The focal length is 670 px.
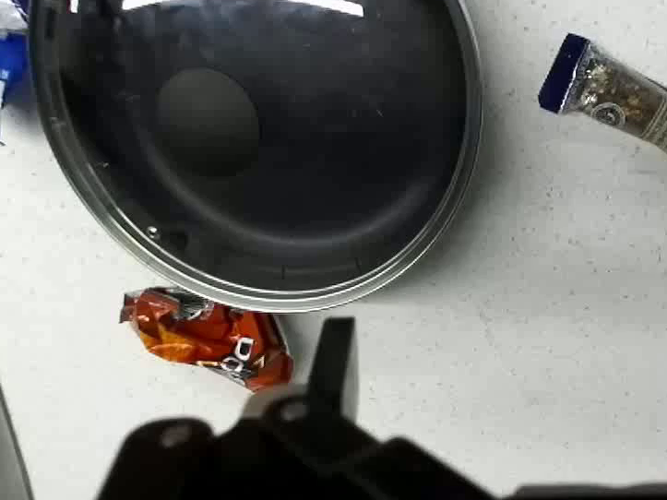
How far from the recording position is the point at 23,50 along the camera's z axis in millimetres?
482

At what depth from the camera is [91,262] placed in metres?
0.571

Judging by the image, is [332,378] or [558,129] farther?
[558,129]

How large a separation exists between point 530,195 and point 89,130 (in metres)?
0.296

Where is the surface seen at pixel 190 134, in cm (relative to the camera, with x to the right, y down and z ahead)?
(-7.4, -6.1, 36.6)

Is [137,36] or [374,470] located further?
[137,36]

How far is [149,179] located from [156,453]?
0.421 meters

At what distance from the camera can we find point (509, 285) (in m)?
0.475

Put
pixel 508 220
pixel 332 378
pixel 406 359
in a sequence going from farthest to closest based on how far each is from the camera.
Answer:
1. pixel 406 359
2. pixel 508 220
3. pixel 332 378

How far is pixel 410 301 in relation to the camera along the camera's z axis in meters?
0.504

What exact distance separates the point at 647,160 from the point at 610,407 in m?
0.194

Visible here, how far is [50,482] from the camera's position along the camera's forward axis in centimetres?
69.3

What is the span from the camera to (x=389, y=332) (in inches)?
20.41

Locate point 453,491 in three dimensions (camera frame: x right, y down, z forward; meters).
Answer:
(0.015, 0.031, 0.084)

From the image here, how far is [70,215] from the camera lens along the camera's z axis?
55.7 centimetres

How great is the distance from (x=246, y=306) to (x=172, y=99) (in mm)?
157

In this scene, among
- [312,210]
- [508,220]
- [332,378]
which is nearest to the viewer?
[332,378]

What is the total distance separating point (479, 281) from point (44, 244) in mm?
351

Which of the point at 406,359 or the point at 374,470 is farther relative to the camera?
the point at 406,359

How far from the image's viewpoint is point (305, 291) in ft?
1.533

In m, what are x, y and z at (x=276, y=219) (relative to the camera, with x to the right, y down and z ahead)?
(-0.040, -0.022, 0.499)

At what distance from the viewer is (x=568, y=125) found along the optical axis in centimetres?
42.2

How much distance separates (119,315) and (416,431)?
0.265m
